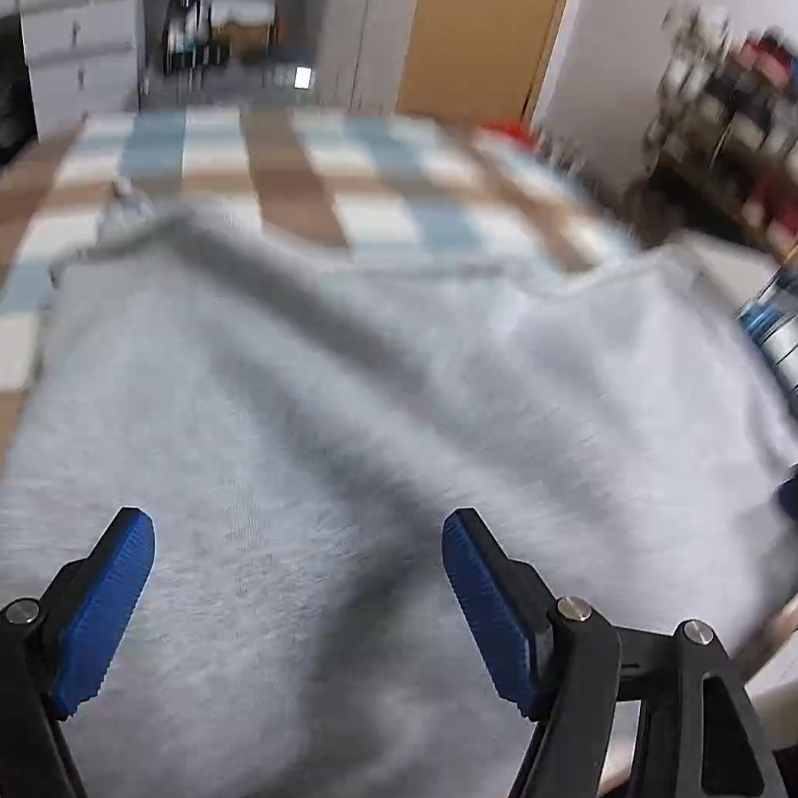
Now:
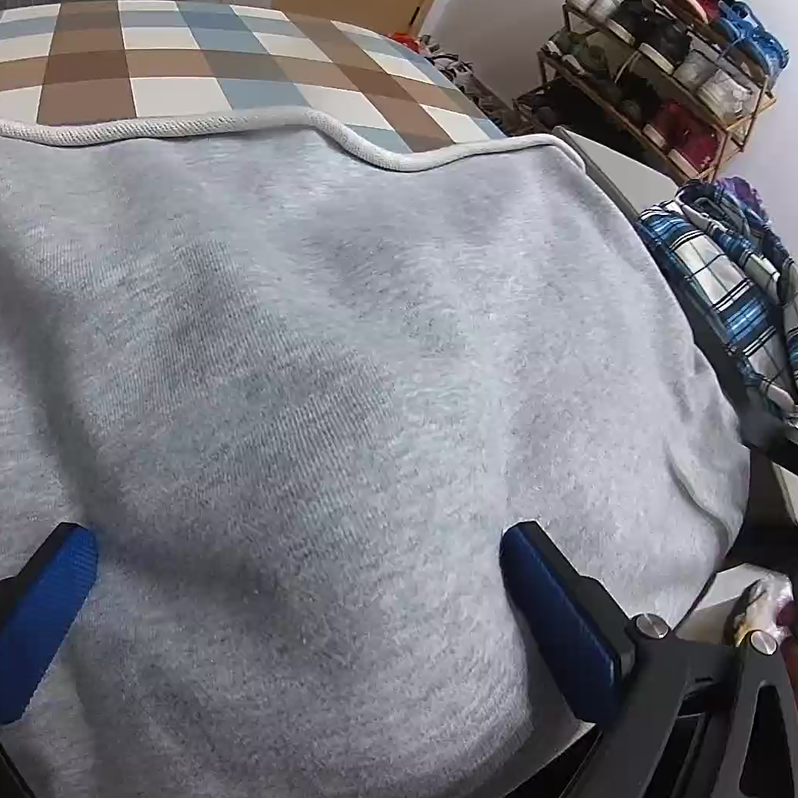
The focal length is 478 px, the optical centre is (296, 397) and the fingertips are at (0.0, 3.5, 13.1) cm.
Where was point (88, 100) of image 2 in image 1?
[304, 219]
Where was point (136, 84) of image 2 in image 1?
[339, 207]
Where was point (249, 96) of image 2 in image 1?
[431, 224]
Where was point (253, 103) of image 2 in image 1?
[436, 231]
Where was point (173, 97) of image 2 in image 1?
[373, 223]
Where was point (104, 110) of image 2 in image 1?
[323, 231]
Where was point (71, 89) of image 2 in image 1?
[288, 206]
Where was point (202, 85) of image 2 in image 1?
[392, 212]
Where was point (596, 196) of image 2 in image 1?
[700, 301]
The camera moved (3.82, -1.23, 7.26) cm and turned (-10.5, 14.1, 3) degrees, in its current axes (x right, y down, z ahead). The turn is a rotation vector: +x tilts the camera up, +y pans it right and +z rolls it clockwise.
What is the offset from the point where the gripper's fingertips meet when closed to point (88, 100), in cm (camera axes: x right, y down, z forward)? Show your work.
In image 1: (304, 219)
Lens distortion: too large to triangulate
Estimated depth: about 20.2 cm
Right of the camera: about -11.2 cm
Down from the camera: about -16.0 cm
Offset = (right, down, depth) - fingertips = (-11.2, -16.0, 20.2) - (0.0, 3.5, 13.1) = (-11.2, -19.5, 7.1) cm
Between the fingers? no
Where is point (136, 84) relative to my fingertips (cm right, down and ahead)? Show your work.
In image 1: (339, 207)
Lens distortion: too large to triangulate
Estimated depth: about 22.1 cm
Right of the camera: about -9.2 cm
Down from the camera: about -18.1 cm
Offset = (right, down, depth) - fingertips = (-9.2, -18.1, 22.1) - (0.0, 3.5, 13.1) = (-9.2, -21.6, 9.0) cm
Between the fingers? no
